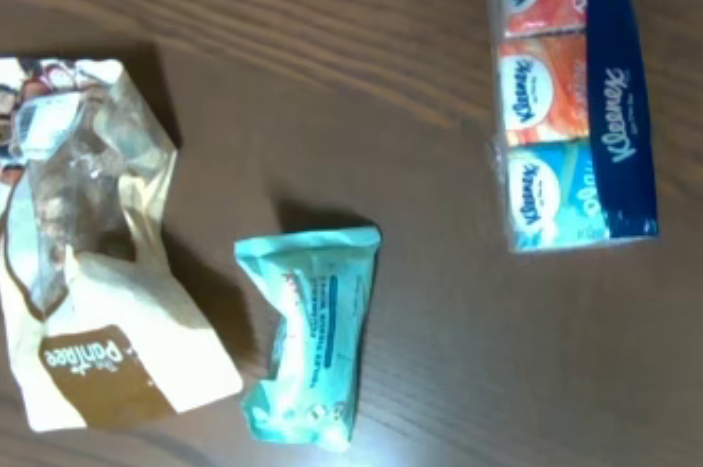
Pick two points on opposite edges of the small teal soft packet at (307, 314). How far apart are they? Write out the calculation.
Physical size: about 11.7 cm
Endpoints: (307, 232), (307, 442)
Apparent size = 442 - 232 = 210 px
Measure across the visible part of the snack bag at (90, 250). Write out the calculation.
Physical size: about 22.5 cm
Endpoints: (36, 59), (139, 421)
Apparent size = sqrt((139 - 36)^2 + (421 - 59)^2) = 376 px
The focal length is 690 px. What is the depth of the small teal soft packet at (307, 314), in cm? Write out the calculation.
Depth = focal length * physical size / apparent size = 690 * 11.7 / 210 = 38.4 cm
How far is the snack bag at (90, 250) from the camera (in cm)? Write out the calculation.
Depth = focal length * physical size / apparent size = 690 * 22.5 / 376 = 41.3 cm
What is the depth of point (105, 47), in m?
0.424
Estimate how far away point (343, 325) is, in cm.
38.0
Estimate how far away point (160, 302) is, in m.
0.376
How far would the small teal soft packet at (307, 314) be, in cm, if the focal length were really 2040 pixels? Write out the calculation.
Depth = focal length * physical size / apparent size = 2040 * 11.7 / 210 = 113.7 cm
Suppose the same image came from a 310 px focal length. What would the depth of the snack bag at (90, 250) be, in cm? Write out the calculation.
Depth = focal length * physical size / apparent size = 310 * 22.5 / 376 = 18.6 cm
